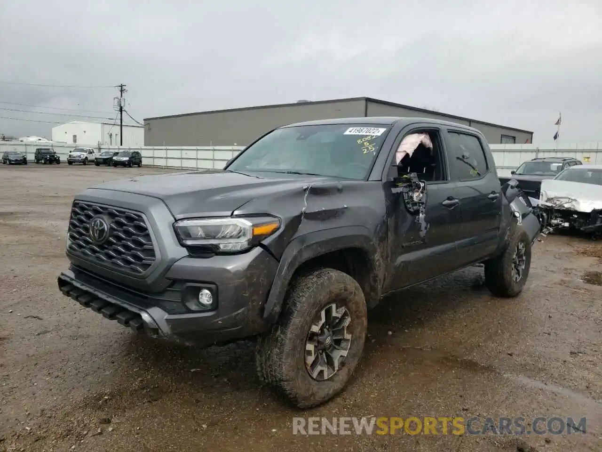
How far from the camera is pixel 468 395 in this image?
3307 mm

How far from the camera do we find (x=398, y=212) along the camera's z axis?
3566 mm

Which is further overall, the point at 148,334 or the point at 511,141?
the point at 511,141

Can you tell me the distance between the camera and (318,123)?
4.43 metres

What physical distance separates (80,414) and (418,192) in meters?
2.77

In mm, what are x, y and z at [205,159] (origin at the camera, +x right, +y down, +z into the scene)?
(-8897, -6142, 44125)

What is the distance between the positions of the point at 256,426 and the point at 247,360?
92 cm

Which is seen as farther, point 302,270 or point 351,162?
point 351,162

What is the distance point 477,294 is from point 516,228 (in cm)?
93

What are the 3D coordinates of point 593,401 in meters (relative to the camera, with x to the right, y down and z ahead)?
(2.01, 1.21, 3.27)

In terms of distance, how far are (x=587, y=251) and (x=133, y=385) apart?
8446 millimetres

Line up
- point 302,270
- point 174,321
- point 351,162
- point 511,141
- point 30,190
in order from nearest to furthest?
point 174,321 → point 302,270 → point 351,162 → point 30,190 → point 511,141

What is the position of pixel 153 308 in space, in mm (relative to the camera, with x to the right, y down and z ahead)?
(-832, 463, 2678)

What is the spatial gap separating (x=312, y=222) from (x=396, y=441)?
1.38 meters

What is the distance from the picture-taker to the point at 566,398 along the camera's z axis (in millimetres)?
3301

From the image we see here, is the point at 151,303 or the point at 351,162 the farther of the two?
the point at 351,162

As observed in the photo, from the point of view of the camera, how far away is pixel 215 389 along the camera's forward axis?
3.30m

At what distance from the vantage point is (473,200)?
175 inches

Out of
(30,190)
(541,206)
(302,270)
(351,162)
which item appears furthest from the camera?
(30,190)

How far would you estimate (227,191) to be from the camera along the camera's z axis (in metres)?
2.89

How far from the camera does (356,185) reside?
330 cm

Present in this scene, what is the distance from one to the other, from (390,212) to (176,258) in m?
1.63

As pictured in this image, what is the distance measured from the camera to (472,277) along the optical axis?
661 cm
